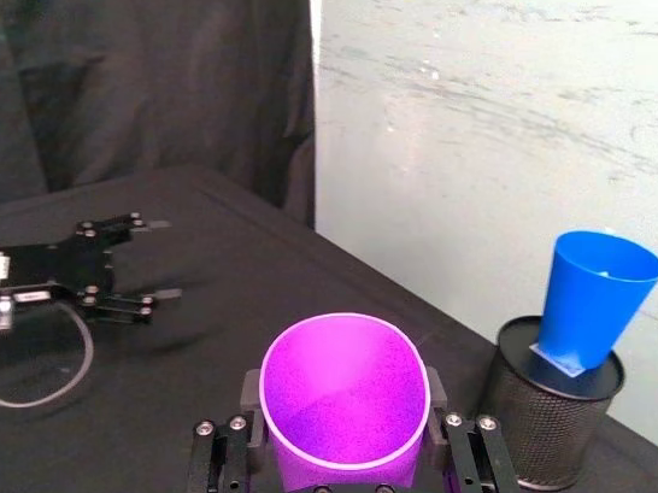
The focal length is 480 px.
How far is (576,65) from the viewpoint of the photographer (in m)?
0.60

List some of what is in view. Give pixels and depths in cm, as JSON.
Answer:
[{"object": "blue cup", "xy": [591, 299], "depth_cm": 30.5}]

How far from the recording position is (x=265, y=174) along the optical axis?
100.7 cm

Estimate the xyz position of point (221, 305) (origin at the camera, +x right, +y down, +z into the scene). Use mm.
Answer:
(-121, 66, 526)

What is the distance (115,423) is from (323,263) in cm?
30.8

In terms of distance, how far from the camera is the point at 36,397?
401 millimetres

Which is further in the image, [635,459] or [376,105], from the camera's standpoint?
[376,105]

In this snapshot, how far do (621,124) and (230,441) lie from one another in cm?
61.9

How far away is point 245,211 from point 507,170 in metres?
0.40

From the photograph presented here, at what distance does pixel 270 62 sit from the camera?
897 millimetres

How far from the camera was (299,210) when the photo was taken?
1.12 meters

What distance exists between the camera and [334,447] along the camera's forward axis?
0.18 meters

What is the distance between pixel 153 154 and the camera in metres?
0.84

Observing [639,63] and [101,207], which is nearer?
[639,63]

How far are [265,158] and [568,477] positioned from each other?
30.99 inches

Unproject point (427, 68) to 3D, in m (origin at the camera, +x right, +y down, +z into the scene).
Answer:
(0.160, -0.292, 0.775)

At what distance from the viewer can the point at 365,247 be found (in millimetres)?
1047

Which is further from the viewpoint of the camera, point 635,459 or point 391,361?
point 635,459
